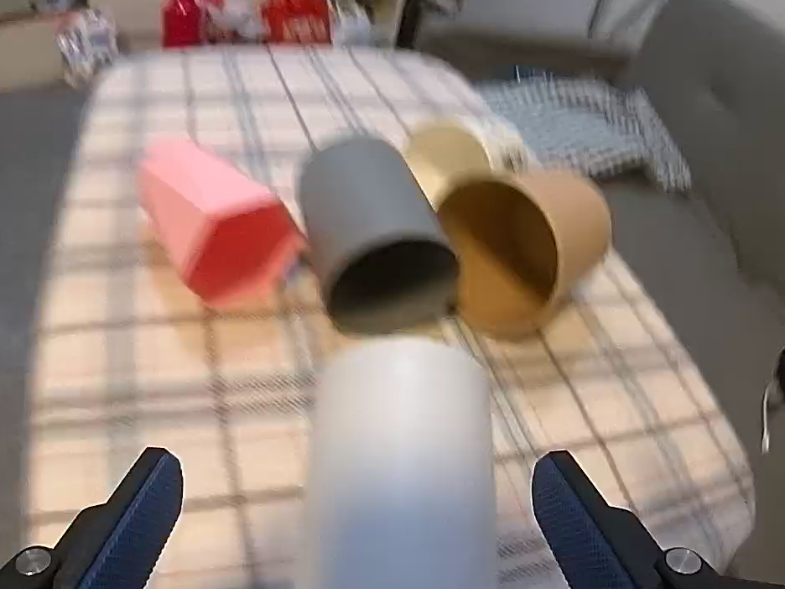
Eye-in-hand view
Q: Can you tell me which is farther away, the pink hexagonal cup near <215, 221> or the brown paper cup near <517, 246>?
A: the brown paper cup
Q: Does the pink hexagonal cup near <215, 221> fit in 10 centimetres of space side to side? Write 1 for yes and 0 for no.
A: 1
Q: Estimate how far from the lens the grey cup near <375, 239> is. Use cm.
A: 22.5 centimetres
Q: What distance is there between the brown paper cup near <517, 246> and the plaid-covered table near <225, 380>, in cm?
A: 21.2 centimetres
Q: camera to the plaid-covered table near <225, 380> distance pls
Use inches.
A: 9.4 inches
